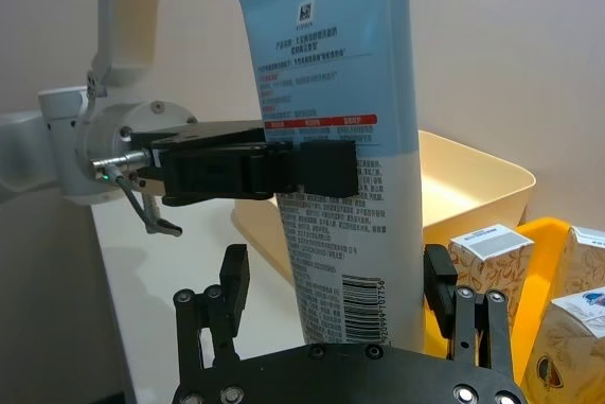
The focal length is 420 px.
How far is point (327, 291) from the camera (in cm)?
16.2
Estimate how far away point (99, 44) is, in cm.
24.4
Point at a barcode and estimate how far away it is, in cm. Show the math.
Location: (362, 292)
Endpoints: (345, 309), (385, 307)
Size in the image = sqrt((385 - 345)**2 + (309 - 307)**2) = 40 px
Actual size ~ 1.5 cm
Depth = focal length * actual size / size in the image = 420 * 1.5 / 40 = 15.8 cm
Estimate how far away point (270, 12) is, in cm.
14.7
